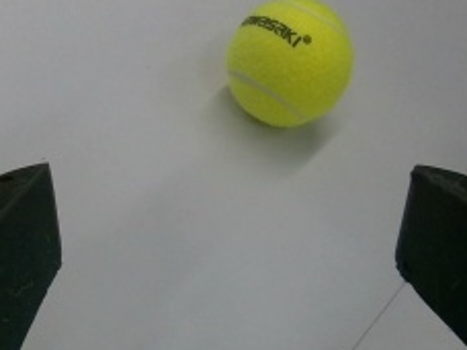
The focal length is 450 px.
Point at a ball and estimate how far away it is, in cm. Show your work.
Pixel: (291, 58)
Edges: (226, 61), (353, 61)
Size in the image = 353 - 226 = 127 px
Physical size ≈ 6.5 cm
Depth = focal length * physical size / size in the image = 450 * 6.5 / 127 = 23.0 cm
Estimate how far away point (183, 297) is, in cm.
20.1
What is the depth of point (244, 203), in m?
0.23
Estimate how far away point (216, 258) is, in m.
0.21
